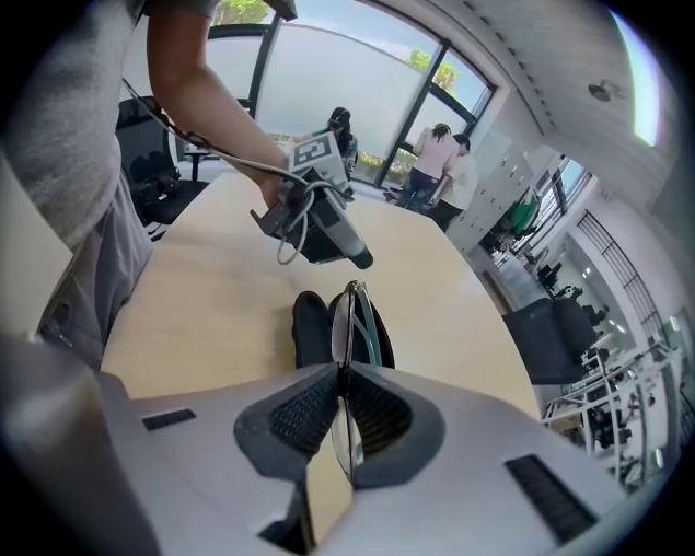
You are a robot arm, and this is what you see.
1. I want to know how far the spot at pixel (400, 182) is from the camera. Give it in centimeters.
220.6
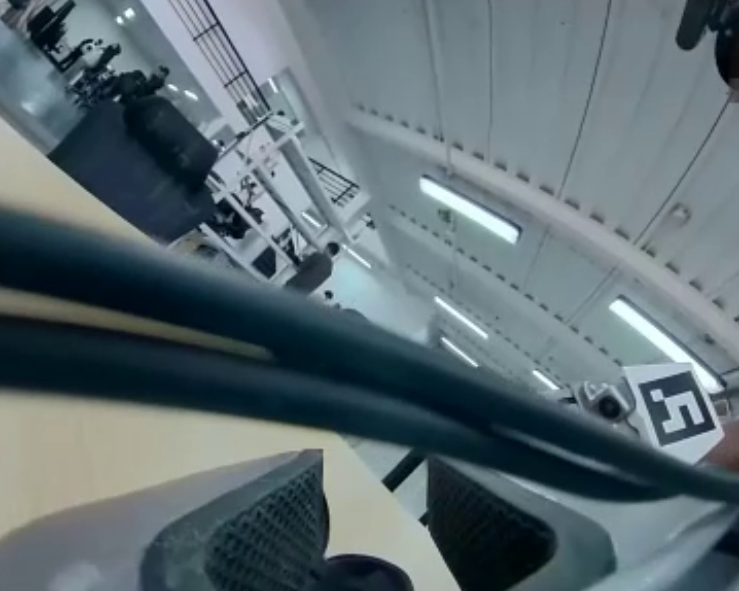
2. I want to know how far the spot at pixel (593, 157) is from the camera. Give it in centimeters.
178.0
